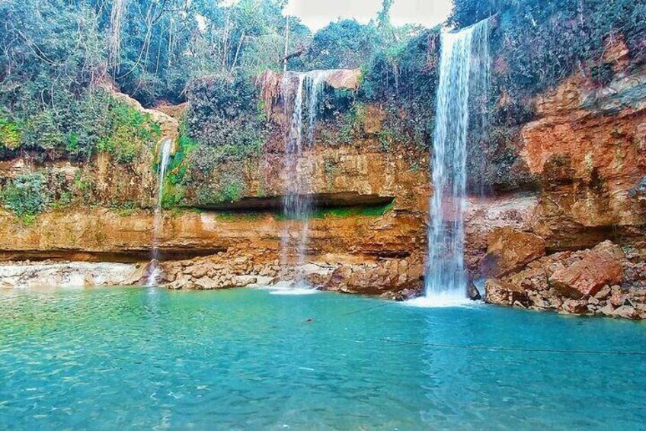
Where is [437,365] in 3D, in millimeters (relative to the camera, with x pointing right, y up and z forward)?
(1474, -1930, 5426)

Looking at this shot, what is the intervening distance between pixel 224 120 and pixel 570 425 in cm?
1530

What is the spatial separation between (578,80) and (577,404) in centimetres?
1014

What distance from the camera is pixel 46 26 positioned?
1717 cm

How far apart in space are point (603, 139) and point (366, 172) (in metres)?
6.91

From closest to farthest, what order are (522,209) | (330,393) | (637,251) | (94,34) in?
(330,393), (637,251), (522,209), (94,34)

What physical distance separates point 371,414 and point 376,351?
7.08 ft

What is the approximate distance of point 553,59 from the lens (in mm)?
11945

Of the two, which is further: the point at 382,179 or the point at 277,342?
the point at 382,179

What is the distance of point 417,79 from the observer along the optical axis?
14688mm

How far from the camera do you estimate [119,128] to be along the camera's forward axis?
16.8 meters

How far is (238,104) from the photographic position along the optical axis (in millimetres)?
16734

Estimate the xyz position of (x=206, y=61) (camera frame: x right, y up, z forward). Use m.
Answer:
(-6.31, 8.35, 22.91)

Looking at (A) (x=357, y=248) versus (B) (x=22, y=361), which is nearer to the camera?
(B) (x=22, y=361)

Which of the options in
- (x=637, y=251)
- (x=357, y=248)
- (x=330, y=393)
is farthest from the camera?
(x=357, y=248)

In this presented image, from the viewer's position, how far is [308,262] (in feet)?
50.2

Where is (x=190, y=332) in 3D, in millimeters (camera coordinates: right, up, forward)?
(-2294, -2012, 7281)

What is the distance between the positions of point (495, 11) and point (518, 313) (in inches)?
421

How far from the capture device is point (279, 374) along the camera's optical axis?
5.08 meters

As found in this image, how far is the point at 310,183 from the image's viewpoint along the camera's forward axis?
15289mm

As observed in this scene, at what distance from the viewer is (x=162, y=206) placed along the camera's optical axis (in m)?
16.1

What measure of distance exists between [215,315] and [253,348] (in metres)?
2.87
